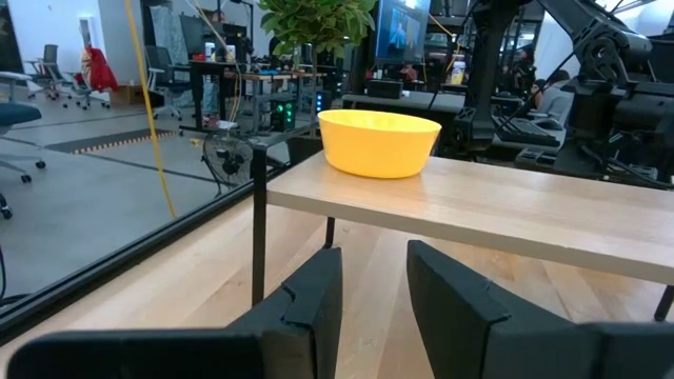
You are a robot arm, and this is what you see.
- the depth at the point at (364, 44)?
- Estimated at 109.9 cm.
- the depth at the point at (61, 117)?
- Estimated at 407.8 cm.
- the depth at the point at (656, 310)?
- Estimated at 37.2 cm.
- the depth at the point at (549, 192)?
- Estimated at 30.5 cm.
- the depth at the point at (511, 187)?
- Estimated at 31.1 cm.
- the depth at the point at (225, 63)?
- Estimated at 327.4 cm.
